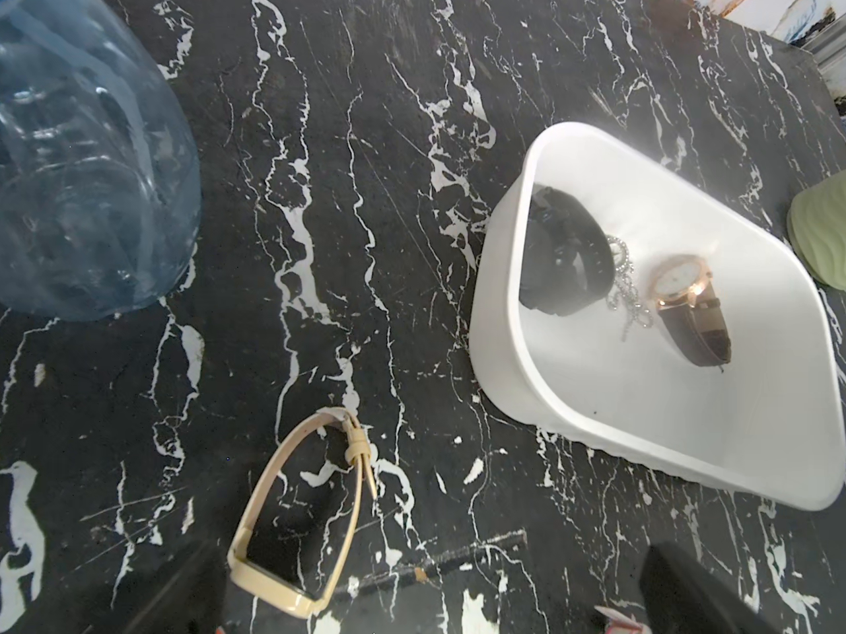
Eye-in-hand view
Query: Taking error as where the robot ended minus where it should be, in image x increasing rightward: if it should be at the black watch at pixel (563, 263) but ended at the beige watch at pixel (296, 517), is the error negative or positive?
(A) negative
(B) positive
Result: (A) negative
Query: Looking at this photo's reflection in a mirror, which side of the picture is the black watch at pixel (563, 263) on, left or right?
(A) right
(B) left
Result: (B) left
Query: Reading the photo right to left like a line of Arabic text, do you come to the beige watch at pixel (296, 517) after or before the photo's centre?
(A) after
(B) before
Result: (A) after
